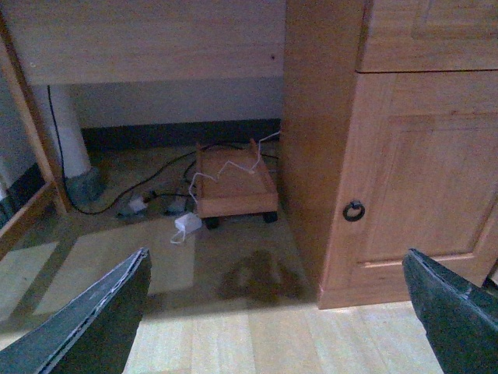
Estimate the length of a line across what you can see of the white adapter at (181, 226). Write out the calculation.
Real size: about 6.6 cm
Edge pixels: (175, 218), (188, 234)
Apparent size = sqrt((188 - 175)^2 + (234 - 218)^2) = 21 px
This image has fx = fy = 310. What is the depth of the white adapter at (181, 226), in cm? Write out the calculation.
Distance from the camera = focal length * real size / apparent size = 310 * 6.6 / 21 = 97.4 cm
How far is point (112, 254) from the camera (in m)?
0.890
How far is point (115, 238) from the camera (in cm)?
95.3
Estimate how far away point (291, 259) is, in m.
0.866
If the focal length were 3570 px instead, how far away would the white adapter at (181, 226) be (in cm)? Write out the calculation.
Distance from the camera = focal length * real size / apparent size = 3570 * 6.6 / 21 = 1122.0 cm
